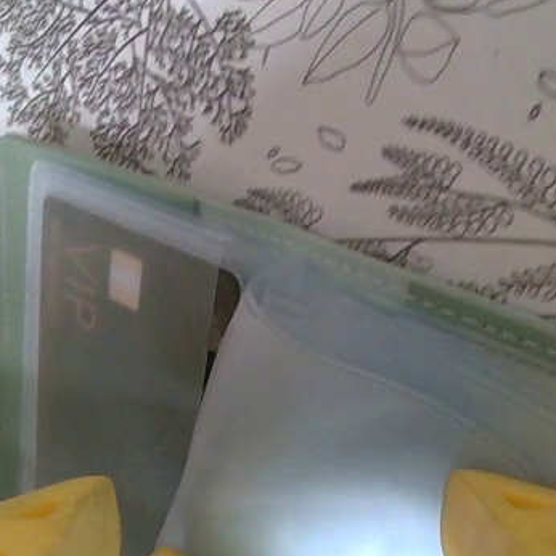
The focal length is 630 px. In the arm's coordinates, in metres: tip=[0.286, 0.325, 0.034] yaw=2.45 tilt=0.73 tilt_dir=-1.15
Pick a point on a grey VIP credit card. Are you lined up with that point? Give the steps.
Grey VIP credit card: pixel (135, 312)
Going straight down, the gripper lands at: (321, 475)
Offset right in the image ≈ -0.043 m
Offset up in the image ≈ 0.022 m
Image right, in the arm's axes = (cos(yaw), sin(yaw)) = (cos(2.45), sin(2.45)) = (-0.770, 0.638)
Image up, in the arm's axes = (-sin(yaw), cos(yaw)) = (-0.638, -0.770)
Move = offset right × image right + offset up × image up = -0.043 × (-0.770, 0.638) + 0.022 × (-0.638, -0.770) = (0.019, -0.044) m
New position = tip + move = (0.286, 0.325) + (0.019, -0.044) = (0.305, 0.281) m
Length of the move = √(0.019² + (-0.044)²) = 0.048 m
Lined up (within 0.02 m)? 0.048 ≥ 0.02, so no
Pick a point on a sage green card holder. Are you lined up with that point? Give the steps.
Sage green card holder: pixel (363, 380)
Going straight down, the gripper lands at: (321, 475)
Offset right in the image ≈ 0.007 m
Offset up in the image ≈ 0.017 m
Image right, in the arm's axes = (cos(yaw), sin(yaw)) = (cos(2.45), sin(2.45)) = (-0.770, 0.638)
Image up, in the arm's axes = (-sin(yaw), cos(yaw)) = (-0.638, -0.770)
Move = offset right × image right + offset up × image up = 0.007 × (-0.770, 0.638) + 0.017 × (-0.638, -0.770) = (-0.016, -0.009) m
New position = tip + move = (0.286, 0.325) + (-0.016, -0.009) = (0.270, 0.316) m
Length of the move = √((-0.016)² + (-0.009)²) = 0.018 m
Lined up (within 0.02 m)? 0.018 < 0.02, so yes
